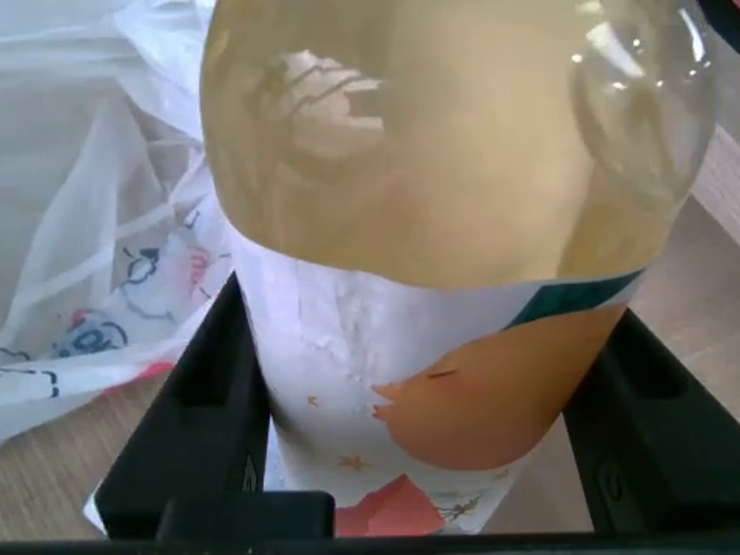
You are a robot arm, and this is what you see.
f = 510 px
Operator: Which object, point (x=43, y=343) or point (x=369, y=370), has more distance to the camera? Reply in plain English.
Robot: That's point (x=43, y=343).
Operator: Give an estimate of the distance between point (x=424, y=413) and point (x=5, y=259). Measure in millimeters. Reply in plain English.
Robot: approx 309 millimeters
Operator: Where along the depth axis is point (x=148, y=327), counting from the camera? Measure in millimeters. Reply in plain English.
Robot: Maybe 306 millimeters.
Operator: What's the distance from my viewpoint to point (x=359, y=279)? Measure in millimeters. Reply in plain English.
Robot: 62 millimeters from the camera.
